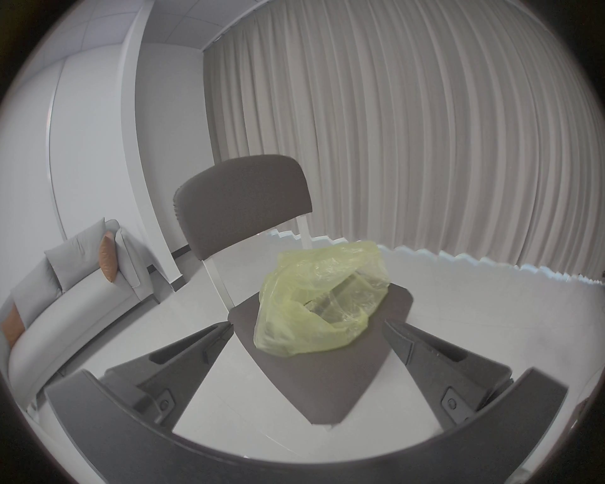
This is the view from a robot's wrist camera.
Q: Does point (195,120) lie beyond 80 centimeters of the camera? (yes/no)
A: Yes
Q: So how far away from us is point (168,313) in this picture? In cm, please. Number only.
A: 93.8
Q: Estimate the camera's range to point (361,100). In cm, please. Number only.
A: 96.2
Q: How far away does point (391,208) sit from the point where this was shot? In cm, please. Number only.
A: 122.1
